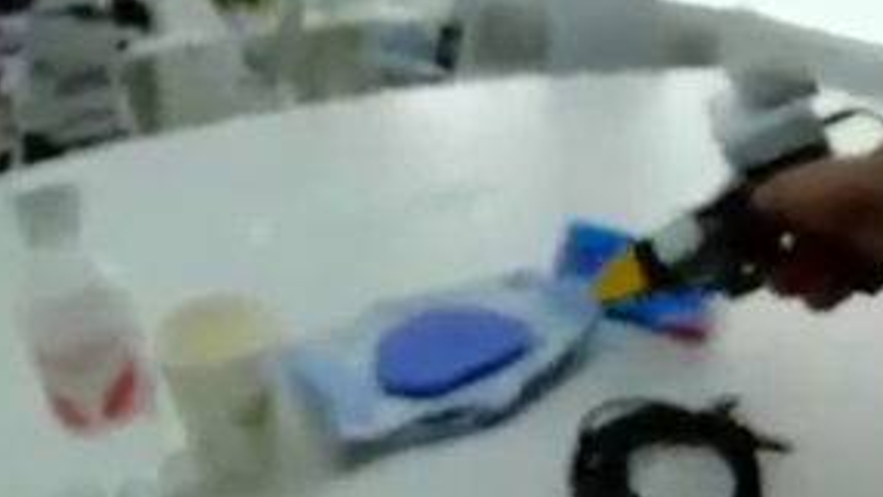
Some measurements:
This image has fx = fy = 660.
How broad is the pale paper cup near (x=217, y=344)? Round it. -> around 5 centimeters
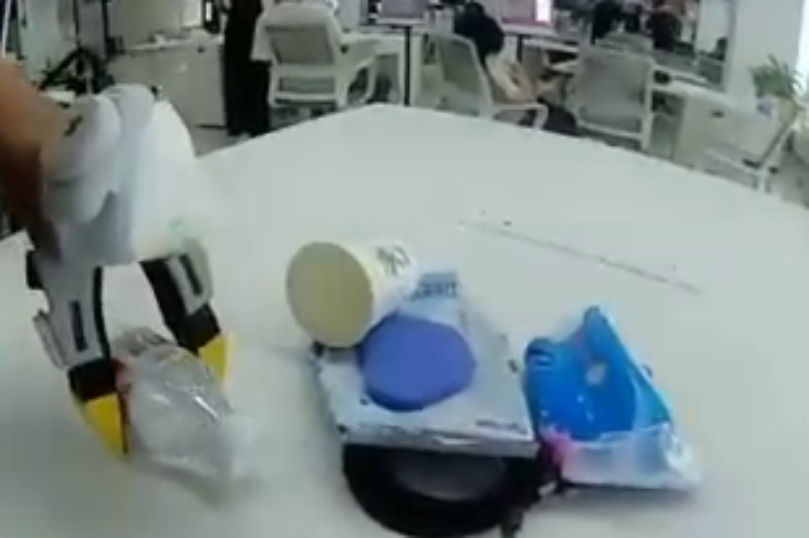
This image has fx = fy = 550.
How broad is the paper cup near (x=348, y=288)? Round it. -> around 8 centimeters
